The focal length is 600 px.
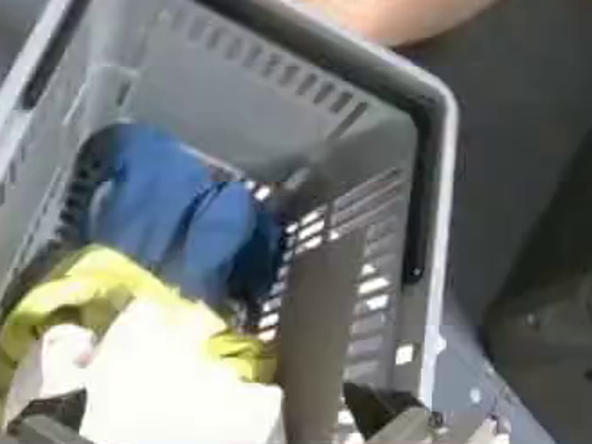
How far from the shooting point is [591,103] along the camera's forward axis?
3.353ft

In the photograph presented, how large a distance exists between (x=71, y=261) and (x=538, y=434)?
0.560 metres

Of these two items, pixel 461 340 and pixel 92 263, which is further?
pixel 461 340

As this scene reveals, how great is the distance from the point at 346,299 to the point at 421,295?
79 mm

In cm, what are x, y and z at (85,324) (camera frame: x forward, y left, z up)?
(45.6, 17.0, -8.3)

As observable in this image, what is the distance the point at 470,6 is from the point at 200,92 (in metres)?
0.444

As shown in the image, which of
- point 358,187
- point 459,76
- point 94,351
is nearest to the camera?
point 94,351

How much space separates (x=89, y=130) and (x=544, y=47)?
0.772m

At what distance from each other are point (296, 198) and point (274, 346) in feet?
0.508

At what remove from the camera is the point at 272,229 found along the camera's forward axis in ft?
1.976

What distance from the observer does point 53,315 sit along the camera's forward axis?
445mm

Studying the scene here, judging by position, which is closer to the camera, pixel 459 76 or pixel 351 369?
pixel 351 369

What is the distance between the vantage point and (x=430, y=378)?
383 mm

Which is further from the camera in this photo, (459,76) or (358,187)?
(459,76)

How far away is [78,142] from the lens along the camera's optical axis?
0.559 metres

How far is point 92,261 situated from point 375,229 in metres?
0.229

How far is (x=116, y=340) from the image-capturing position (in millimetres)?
396

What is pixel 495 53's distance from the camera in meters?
0.973

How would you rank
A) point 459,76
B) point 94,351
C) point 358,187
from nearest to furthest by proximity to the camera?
point 94,351 → point 358,187 → point 459,76

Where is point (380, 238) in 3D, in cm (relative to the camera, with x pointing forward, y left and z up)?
(48.1, -6.3, -1.3)

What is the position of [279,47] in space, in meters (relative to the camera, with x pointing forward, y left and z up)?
(0.481, 0.015, 0.137)

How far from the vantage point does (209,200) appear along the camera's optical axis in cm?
52.2

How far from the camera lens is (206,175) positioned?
546mm
